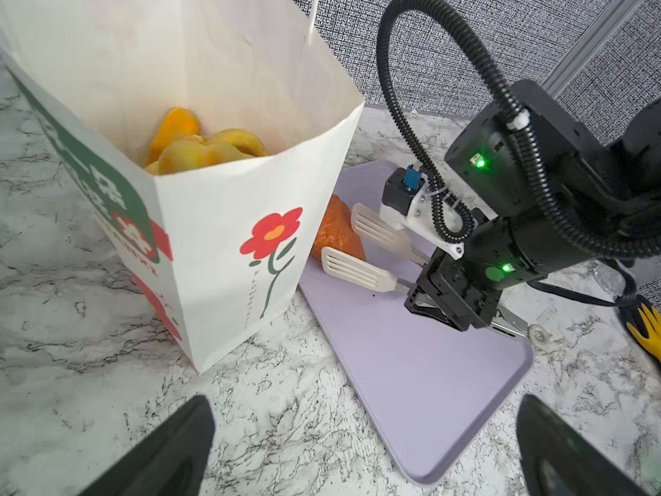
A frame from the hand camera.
Are my finger tips less than 7.6in off from the lilac cutting board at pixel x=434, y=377? Write 1 for yes and 0 for no.

0

How far is the white paper bag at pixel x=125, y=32 beyond where the jaws currently end, along the gripper axis in inches?

~8.8in

To line the hand up with the white paper bag, how far left or right, and how far up or down in inches?

7.1in left and 4.3in up

